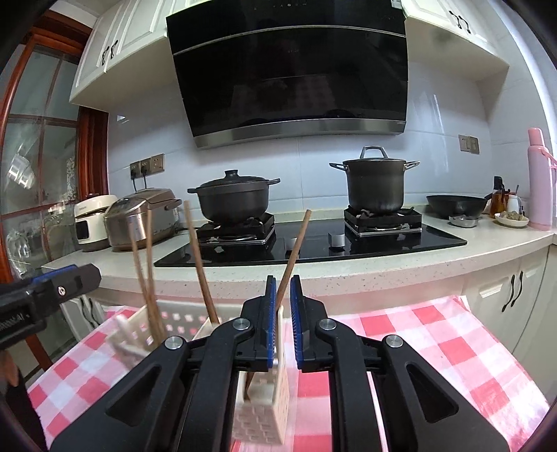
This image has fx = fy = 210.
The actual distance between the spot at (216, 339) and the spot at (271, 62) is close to 83.9 centimetres.
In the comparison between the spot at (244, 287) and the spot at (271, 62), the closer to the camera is the spot at (244, 287).
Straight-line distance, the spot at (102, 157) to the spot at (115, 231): 75.0 centimetres.
